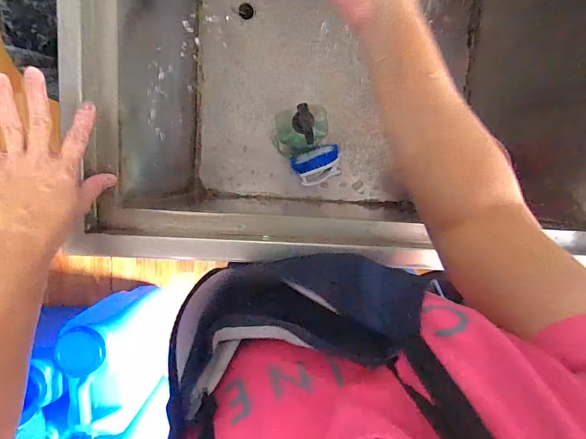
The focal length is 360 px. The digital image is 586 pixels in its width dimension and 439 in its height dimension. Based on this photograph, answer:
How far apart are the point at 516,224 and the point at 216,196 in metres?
0.668

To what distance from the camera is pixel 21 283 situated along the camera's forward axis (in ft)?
1.041

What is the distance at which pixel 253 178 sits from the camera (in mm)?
841

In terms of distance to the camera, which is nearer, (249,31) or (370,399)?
(370,399)

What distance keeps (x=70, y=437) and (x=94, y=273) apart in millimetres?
561

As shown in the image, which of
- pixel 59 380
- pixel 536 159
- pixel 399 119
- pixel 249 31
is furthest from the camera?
pixel 59 380

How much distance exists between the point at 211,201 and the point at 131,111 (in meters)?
0.384

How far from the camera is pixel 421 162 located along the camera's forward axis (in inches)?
13.03

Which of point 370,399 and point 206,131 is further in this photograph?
point 206,131

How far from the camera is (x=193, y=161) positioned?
82.4 centimetres

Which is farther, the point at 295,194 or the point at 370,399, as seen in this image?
the point at 295,194

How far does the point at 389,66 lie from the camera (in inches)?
12.98

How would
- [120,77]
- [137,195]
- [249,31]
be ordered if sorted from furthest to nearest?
1. [249,31]
2. [137,195]
3. [120,77]

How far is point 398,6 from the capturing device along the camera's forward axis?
0.316 metres

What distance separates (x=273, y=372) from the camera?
24.3 centimetres

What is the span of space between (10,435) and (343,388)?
0.279 m

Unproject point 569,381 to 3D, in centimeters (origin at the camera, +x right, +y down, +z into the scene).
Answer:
(13.5, 7.9, 17.4)

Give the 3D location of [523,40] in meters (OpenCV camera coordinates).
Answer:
(0.424, -0.329, 0.654)

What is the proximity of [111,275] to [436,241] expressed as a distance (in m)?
1.369

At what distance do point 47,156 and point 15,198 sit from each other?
0.049 metres

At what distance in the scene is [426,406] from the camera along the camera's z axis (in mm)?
184

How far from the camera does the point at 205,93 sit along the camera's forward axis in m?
0.808

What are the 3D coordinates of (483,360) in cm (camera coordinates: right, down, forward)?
(10.9, 8.1, 20.3)
